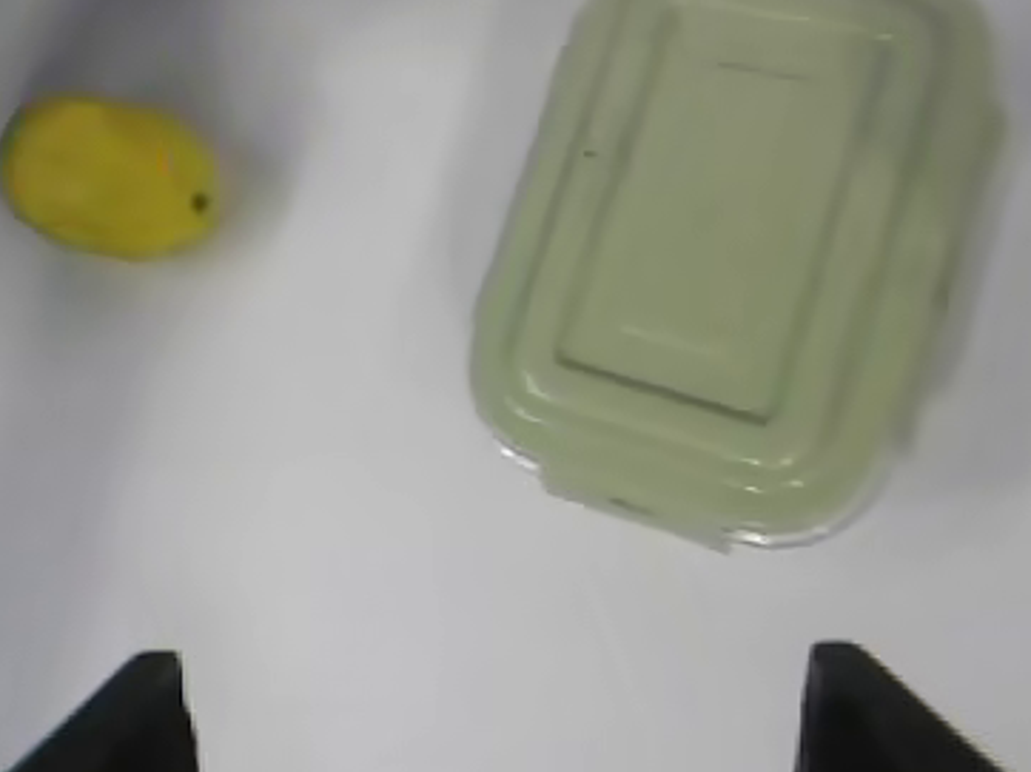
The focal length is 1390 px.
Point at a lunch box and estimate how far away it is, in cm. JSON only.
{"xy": [736, 232], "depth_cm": 33.6}
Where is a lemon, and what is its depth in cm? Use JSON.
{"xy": [109, 178], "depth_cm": 39.7}
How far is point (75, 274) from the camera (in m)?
0.451
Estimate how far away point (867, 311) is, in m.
0.326
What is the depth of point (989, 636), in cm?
35.6
